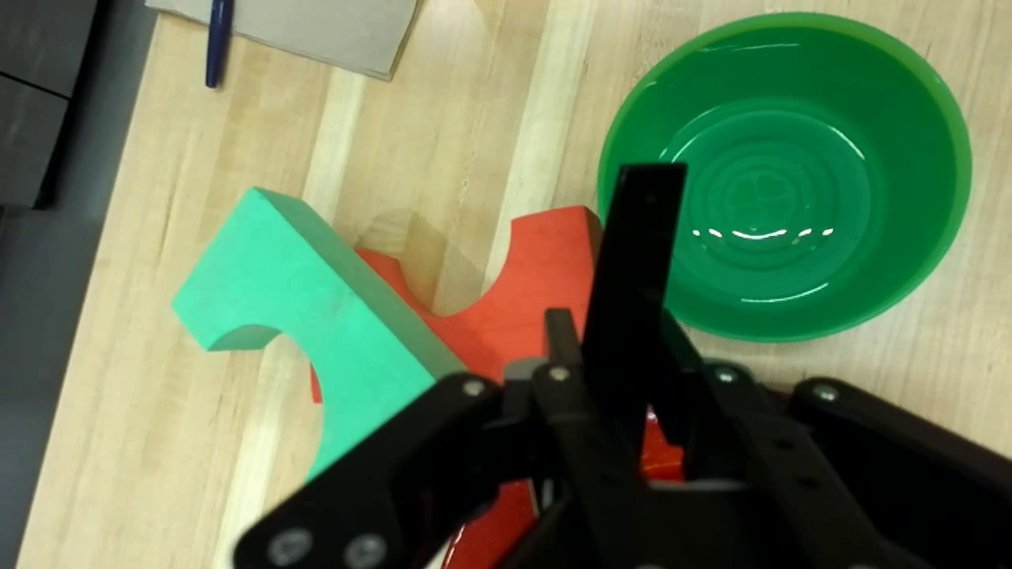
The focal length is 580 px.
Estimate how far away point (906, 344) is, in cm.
23.3
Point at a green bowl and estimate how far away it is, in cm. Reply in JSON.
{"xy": [779, 178], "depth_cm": 24.6}
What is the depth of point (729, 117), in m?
0.246
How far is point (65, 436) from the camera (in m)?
0.422
